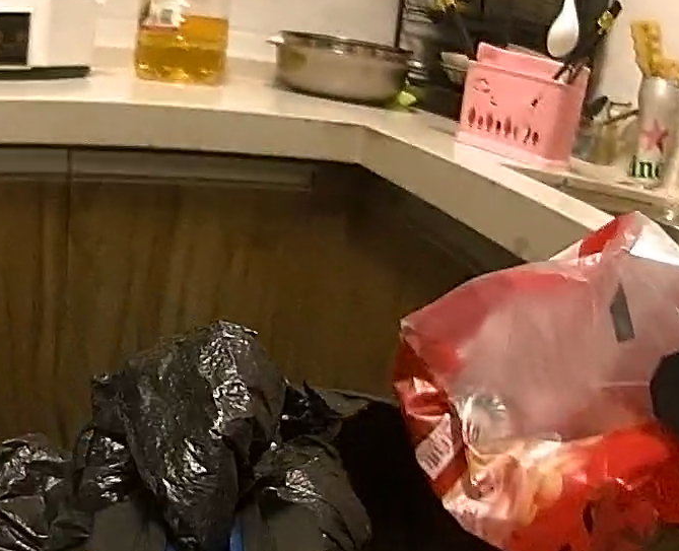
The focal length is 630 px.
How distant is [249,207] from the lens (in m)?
0.733

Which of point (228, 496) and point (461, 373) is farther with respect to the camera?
point (461, 373)

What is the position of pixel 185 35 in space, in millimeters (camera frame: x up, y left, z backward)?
(391, 234, -924)

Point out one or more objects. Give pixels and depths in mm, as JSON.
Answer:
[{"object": "black bin liner", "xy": [204, 419], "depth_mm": 90}, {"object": "bag", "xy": [569, 409], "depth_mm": 150}]

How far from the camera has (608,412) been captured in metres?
0.145

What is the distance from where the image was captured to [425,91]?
4.090 ft

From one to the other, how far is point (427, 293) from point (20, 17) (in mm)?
654

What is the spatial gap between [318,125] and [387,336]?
256 millimetres

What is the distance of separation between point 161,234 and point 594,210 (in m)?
0.472

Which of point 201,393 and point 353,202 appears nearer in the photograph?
point 201,393

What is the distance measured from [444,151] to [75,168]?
399 mm

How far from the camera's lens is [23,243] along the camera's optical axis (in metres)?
0.634

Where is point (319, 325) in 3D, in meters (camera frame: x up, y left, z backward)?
(-0.067, 0.027, -0.838)

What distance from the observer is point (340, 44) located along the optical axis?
1.033 meters

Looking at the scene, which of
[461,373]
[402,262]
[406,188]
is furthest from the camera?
[402,262]

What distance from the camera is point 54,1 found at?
75.6 centimetres

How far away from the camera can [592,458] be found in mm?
142

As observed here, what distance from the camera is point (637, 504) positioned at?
13.5cm
